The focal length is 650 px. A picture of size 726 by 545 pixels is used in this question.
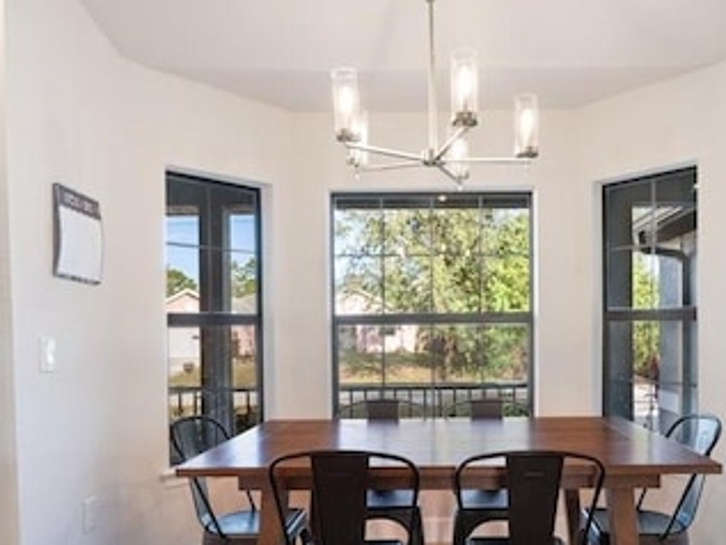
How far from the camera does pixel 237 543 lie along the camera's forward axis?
2406mm

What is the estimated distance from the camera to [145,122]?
3345 mm

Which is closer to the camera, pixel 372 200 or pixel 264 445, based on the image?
pixel 264 445

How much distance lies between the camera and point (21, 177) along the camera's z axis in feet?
8.06

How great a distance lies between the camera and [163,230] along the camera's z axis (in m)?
3.41

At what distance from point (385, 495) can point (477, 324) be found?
129cm

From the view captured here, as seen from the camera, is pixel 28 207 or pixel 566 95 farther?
pixel 566 95

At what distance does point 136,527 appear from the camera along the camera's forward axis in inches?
121

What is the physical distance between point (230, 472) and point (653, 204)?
264 cm

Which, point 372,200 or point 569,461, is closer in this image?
point 569,461

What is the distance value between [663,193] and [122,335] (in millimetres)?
2798

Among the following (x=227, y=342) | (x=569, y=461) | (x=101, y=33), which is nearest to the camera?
(x=569, y=461)

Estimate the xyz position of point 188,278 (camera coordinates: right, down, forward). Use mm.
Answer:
(-898, 49, 3603)

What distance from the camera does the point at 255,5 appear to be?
2960 millimetres

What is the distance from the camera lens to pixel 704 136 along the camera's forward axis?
3.13 metres

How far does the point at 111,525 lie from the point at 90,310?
0.94 m

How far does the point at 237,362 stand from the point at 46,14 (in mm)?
1829

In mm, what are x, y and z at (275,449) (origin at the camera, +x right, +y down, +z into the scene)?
(-299, 634, 2308)

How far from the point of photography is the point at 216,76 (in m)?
3.44

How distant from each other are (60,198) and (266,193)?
1314mm

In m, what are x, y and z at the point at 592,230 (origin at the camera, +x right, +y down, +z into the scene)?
(1.29, -0.23, 3.58)

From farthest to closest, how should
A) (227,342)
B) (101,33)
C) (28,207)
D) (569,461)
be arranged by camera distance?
(227,342)
(101,33)
(28,207)
(569,461)

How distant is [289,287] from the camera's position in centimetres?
377
